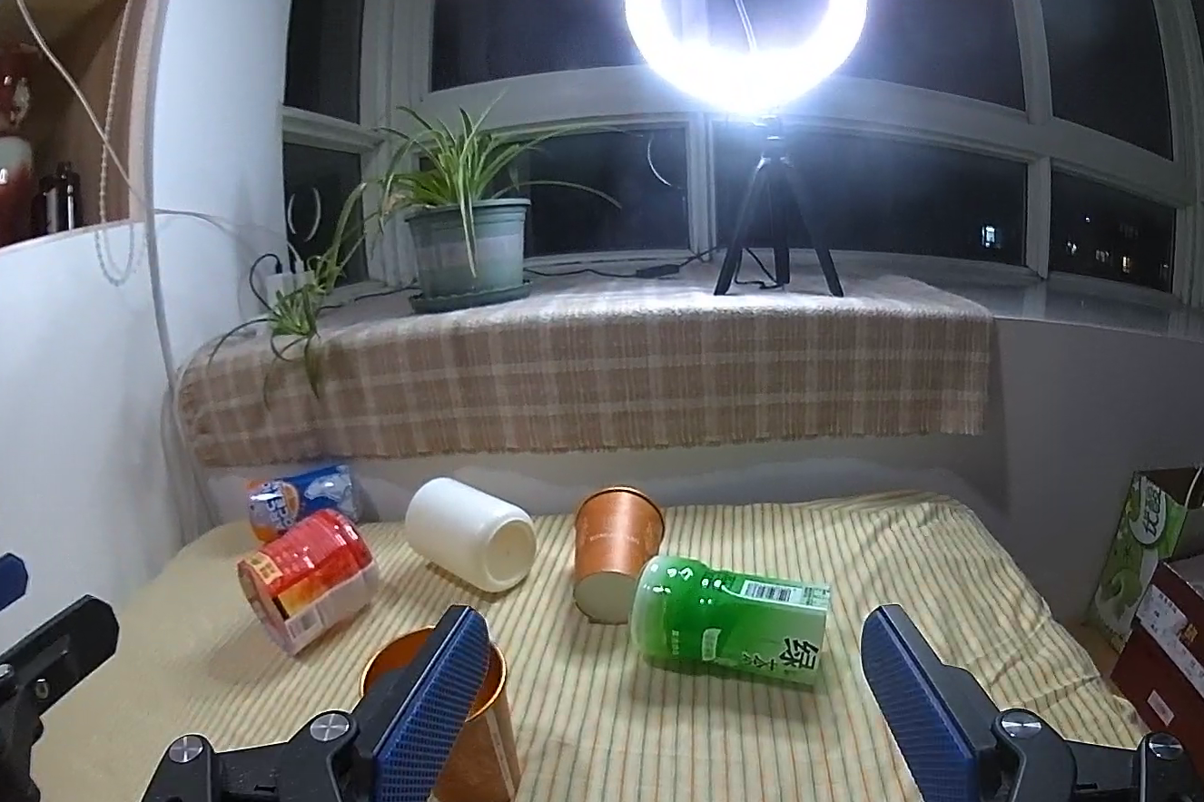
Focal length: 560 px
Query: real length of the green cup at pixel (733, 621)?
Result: 4.4 inches.
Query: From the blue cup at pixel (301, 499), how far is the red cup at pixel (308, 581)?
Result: Roughly 7.6 inches in a straight line.
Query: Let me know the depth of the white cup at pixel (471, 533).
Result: The white cup at pixel (471, 533) sits about 15.4 inches away.
